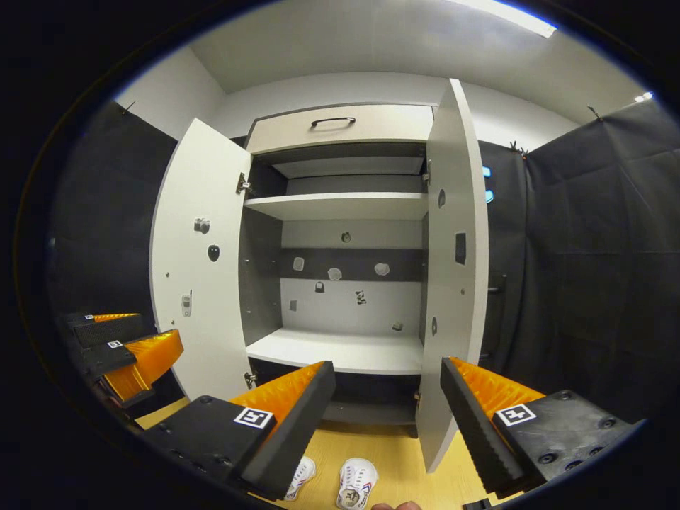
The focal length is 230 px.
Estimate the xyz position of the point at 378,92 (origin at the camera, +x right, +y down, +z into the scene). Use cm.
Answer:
(18.1, -122.6, 112.7)

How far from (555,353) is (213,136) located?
1.397 metres

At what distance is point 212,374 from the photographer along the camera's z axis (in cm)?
37.7

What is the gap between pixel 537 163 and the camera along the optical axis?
74.7 centimetres

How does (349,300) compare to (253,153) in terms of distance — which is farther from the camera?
(349,300)

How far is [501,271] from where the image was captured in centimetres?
84.4

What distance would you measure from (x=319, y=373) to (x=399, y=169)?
69.2 cm

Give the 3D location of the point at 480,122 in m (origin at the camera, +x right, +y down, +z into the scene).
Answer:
(0.803, -0.954, 0.968)

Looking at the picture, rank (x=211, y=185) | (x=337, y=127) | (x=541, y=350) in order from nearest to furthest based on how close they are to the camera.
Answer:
1. (x=211, y=185)
2. (x=337, y=127)
3. (x=541, y=350)

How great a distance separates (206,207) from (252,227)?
0.205 meters

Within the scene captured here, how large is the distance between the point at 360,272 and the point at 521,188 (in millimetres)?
967

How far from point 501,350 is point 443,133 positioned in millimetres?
1121

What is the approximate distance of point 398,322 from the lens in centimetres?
70.2

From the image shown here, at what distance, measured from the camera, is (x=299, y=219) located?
2.576 ft

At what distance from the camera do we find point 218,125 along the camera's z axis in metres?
1.226

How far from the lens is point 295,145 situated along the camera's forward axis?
1.669ft

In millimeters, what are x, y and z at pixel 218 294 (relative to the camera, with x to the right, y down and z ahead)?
(-277, 95, 452)

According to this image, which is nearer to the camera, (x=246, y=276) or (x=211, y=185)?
(x=211, y=185)

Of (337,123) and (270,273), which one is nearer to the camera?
(337,123)

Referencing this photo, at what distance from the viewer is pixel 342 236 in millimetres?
759

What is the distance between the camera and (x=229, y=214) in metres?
0.480

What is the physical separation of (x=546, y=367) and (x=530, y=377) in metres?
0.117

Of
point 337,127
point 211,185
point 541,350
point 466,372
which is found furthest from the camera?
point 541,350
